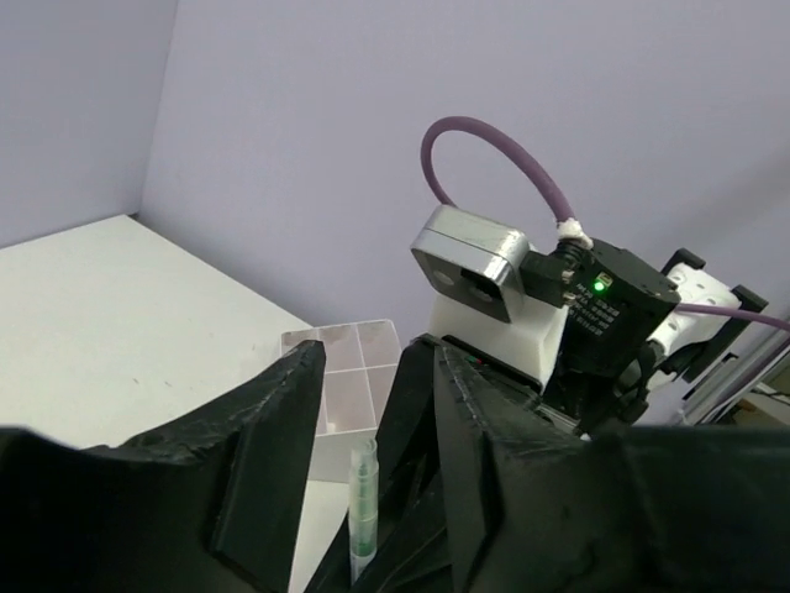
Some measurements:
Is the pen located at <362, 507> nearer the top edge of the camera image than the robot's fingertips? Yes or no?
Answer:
No
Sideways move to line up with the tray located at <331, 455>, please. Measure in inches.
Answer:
Left: 2.7 in
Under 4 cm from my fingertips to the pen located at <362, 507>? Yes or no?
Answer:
No
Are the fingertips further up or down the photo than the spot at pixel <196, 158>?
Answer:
Down
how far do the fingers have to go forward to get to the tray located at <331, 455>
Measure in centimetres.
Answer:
~13.7 cm
